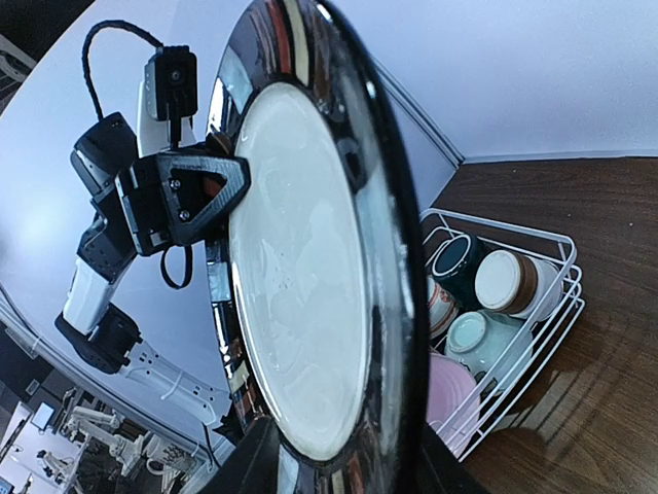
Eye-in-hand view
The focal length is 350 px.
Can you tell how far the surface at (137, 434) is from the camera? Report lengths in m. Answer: Its depth is about 1.186 m.
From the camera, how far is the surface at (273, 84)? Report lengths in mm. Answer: It's about 123 mm away.
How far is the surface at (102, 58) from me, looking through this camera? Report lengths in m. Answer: I'd estimate 0.564 m.
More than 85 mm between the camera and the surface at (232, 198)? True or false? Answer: True
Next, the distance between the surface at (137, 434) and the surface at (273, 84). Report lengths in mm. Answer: approx 1609 mm
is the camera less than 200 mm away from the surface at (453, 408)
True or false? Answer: False
